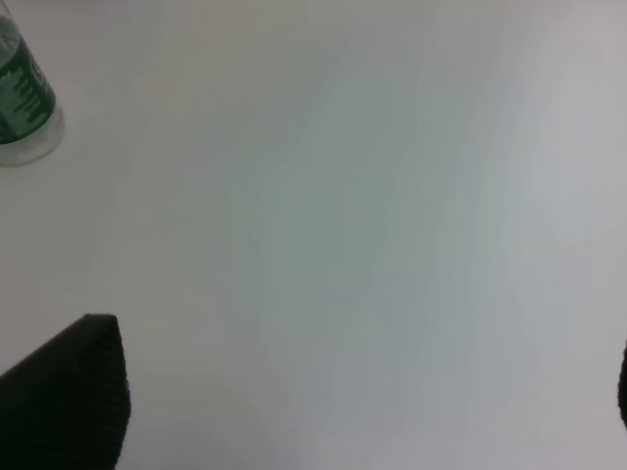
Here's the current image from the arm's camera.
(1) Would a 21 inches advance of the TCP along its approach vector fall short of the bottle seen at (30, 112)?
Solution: No.
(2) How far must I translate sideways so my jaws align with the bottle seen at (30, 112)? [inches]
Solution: Best guess: 7.4 inches to the left.
